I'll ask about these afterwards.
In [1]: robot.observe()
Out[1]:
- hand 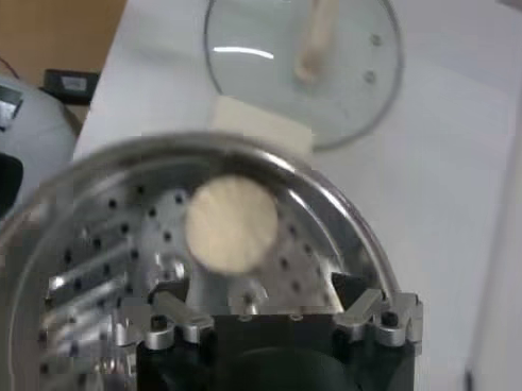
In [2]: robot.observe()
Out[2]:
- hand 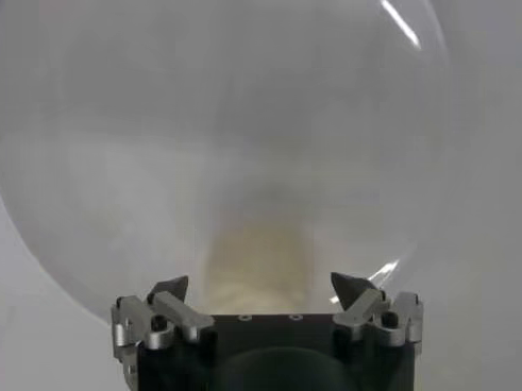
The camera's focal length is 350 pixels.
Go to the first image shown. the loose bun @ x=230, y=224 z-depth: 26.4 cm
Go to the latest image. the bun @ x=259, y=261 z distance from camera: 26.9 cm
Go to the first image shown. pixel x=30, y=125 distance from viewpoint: 88.1 cm
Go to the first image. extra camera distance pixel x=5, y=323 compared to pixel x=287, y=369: 11.9 cm
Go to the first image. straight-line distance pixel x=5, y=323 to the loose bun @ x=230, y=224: 18.2 cm
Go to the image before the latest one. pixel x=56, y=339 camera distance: 26.5 cm
